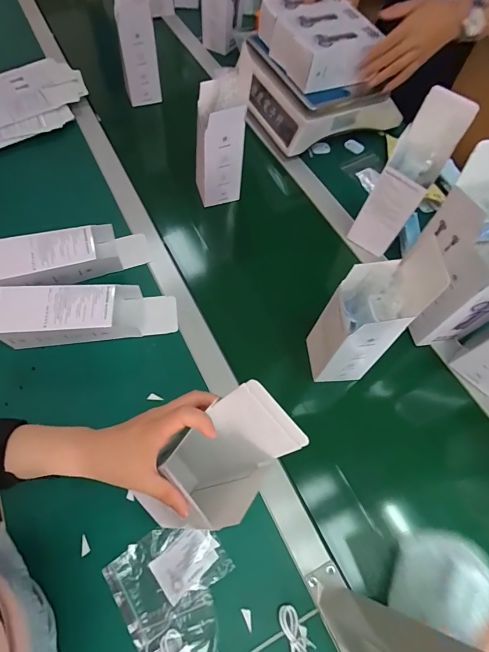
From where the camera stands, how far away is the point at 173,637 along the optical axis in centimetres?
41.3

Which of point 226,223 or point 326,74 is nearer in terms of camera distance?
point 326,74

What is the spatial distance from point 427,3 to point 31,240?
0.733 meters

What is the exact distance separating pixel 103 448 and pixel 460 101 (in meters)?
0.599

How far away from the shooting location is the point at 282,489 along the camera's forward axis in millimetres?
471

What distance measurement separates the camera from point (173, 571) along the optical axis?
43.8cm

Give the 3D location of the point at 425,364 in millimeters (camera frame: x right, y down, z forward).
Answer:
(295, 62, 637)

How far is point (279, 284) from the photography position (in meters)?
1.125

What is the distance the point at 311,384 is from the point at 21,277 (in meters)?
0.506

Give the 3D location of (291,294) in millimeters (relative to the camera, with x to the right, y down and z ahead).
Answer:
(139, -98, 1135)

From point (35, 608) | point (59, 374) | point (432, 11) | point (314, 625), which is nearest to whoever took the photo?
point (35, 608)

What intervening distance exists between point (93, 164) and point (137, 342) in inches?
18.26

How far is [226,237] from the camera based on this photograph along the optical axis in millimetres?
1016

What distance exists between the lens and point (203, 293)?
118.5 cm

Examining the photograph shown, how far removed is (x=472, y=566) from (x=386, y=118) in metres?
0.790

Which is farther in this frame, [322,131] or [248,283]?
[248,283]

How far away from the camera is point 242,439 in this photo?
0.356m

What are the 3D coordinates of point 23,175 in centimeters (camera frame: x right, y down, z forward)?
(-44.8, -30.5, 72.1)

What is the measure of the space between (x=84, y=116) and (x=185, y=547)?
0.860 metres

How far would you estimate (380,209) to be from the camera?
60.4 cm

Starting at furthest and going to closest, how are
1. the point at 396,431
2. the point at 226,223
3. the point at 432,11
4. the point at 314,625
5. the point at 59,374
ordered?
the point at 226,223 → the point at 396,431 → the point at 432,11 → the point at 59,374 → the point at 314,625

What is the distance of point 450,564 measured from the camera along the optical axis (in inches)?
15.93

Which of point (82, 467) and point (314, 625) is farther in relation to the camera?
point (314, 625)
